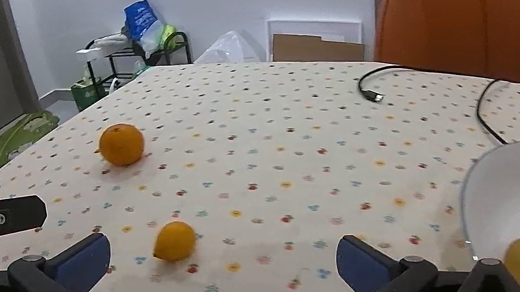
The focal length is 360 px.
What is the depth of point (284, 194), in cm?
26.2
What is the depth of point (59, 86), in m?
2.583
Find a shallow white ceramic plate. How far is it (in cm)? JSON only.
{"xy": [515, 179], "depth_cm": 19.1}
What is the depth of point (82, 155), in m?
0.358
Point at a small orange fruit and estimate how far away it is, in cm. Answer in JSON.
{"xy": [122, 143], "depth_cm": 31.5}
